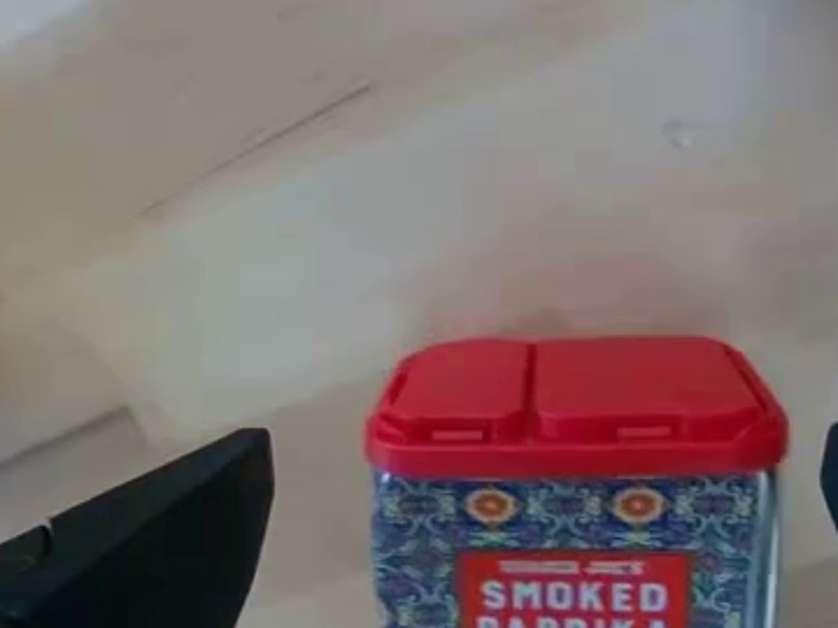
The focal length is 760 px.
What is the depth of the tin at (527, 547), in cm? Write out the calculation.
Actual span ~ 6.5 cm
Opposite edges: (373, 547), (776, 547)
Apparent span = 776 - 373 = 403 px
Distance from the camera = focal length * actual span / apparent span = 760 * 6.5 / 403 = 12.3 cm
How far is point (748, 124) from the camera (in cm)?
14.1
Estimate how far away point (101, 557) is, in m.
0.066
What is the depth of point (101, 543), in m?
0.069
